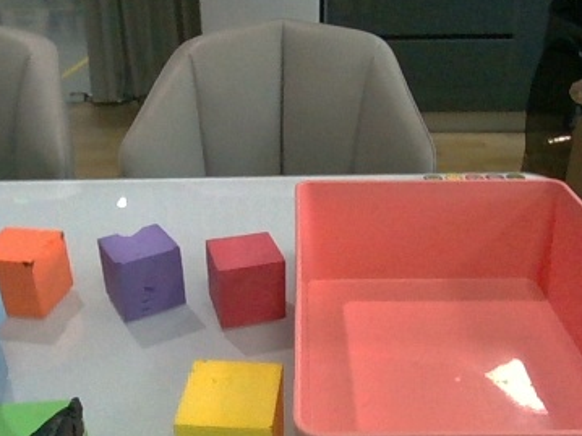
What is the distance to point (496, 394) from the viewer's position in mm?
487

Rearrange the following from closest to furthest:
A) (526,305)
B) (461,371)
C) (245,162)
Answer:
1. (461,371)
2. (526,305)
3. (245,162)

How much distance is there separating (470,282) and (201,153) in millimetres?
559

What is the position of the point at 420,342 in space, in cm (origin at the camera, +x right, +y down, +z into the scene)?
(11.0, 10.6, 54.6)

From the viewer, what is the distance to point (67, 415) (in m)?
0.09

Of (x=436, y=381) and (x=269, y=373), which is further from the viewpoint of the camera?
(x=436, y=381)

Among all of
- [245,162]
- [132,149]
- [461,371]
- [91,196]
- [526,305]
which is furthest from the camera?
[245,162]

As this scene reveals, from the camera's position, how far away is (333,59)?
1.04m

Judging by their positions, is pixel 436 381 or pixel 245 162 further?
pixel 245 162

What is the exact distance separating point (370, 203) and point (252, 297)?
0.14 m

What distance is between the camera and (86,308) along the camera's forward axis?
597 mm

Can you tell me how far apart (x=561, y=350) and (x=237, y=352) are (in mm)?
270

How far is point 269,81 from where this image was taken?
3.450ft

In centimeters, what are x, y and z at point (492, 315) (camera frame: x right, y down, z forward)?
(18.0, 8.8, 57.9)

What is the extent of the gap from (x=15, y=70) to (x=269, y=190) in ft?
1.65

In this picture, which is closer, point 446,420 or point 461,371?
point 446,420

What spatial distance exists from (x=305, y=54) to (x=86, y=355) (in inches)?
26.11

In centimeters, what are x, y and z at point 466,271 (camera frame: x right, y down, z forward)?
(17.0, 5.3, 63.2)

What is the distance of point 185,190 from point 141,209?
0.235 ft

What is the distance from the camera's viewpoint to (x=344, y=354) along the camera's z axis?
533 millimetres

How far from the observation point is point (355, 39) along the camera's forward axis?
1047mm

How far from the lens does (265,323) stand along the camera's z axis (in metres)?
0.57

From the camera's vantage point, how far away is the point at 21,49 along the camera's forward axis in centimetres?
104.4
